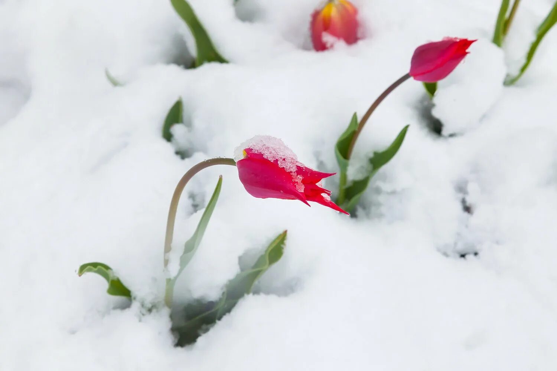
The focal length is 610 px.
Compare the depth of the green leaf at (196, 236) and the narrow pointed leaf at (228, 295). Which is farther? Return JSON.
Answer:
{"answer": "narrow pointed leaf"}
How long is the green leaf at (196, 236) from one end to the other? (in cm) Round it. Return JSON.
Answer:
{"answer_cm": 7}
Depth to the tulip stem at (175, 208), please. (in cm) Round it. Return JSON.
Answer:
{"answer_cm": 32}
